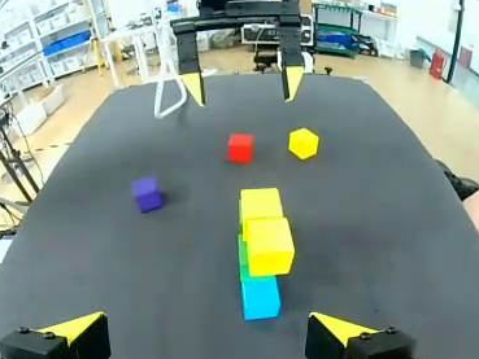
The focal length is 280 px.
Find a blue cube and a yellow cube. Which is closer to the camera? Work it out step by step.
Blue cube: at (258, 289), depth ≈ 22.2 cm
Yellow cube: at (270, 250), depth ≈ 17.8 cm
Compare the depths: 17.8 < 22.2
Closer: yellow cube
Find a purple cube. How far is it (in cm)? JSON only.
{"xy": [147, 195], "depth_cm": 32.2}
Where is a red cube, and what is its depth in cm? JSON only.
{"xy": [242, 143], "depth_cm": 36.8}
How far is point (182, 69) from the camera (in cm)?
24.6
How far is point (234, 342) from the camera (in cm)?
22.3
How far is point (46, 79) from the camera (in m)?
3.276
